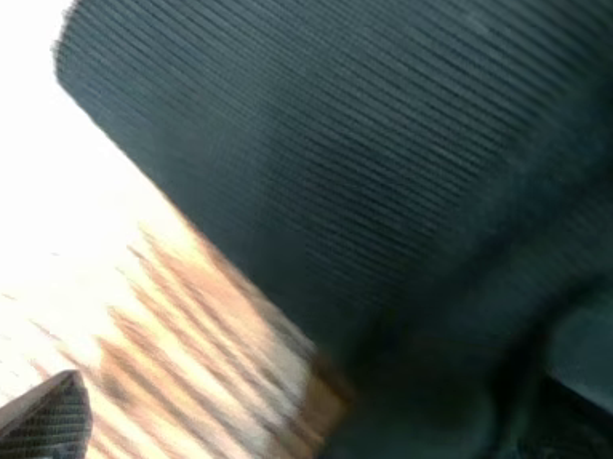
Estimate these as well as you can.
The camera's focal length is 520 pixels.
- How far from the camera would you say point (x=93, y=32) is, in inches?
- 3.1 in.
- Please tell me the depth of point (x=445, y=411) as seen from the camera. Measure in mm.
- 103 mm.
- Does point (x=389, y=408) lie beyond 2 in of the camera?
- Yes.
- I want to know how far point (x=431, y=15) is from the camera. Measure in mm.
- 76 mm.
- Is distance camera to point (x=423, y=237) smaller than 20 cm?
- Yes.
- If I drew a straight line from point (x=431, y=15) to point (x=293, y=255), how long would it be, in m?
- 0.045 m.
